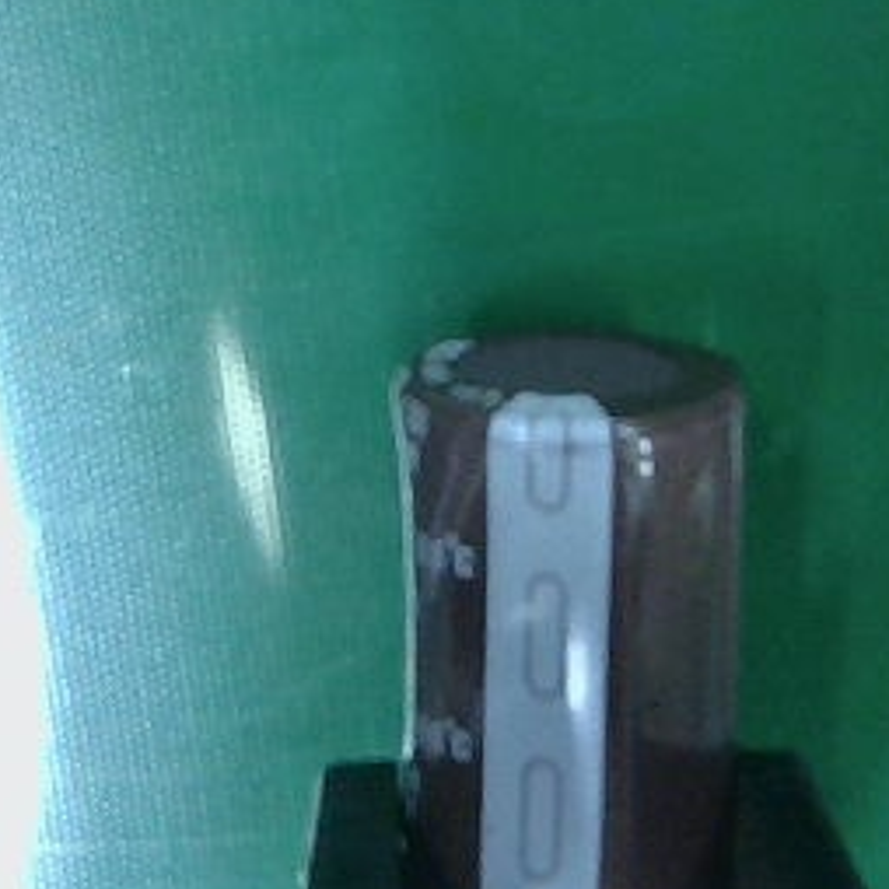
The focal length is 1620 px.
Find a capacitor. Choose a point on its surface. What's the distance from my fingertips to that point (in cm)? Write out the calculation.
Where the fingertips would meet: pixel (561, 857), depth ~ 16.0 cm
Capacitor: pixel (575, 460), depth ~ 13.1 cm
Forward = object depth - fingertip depth = 13.1 - 16.0 = -2.9 cm
Right of the fingertips ~ -0.1 cm
Down from the fingertips ~ -4.3 cm
Distance = sqrt(forward**2 + right**2 + down**2) = sqrt((-2.9)**2 + (-0.1)**2 + (-4.3)**2) = 5.2 cm
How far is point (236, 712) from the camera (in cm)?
16.5
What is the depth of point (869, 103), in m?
0.147
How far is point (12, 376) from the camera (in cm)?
16.0
